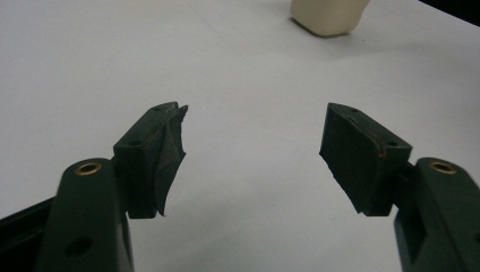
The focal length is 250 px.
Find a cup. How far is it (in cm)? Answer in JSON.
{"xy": [327, 16], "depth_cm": 30.5}
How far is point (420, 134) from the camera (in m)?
0.22
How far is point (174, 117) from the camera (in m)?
0.10
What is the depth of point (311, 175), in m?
0.17
